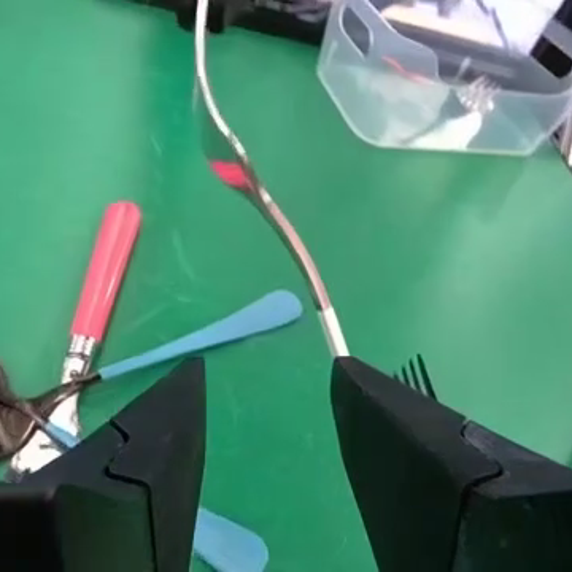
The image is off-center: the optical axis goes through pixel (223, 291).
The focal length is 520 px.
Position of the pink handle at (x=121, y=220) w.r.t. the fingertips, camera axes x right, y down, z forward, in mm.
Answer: (-64, -56, 161)
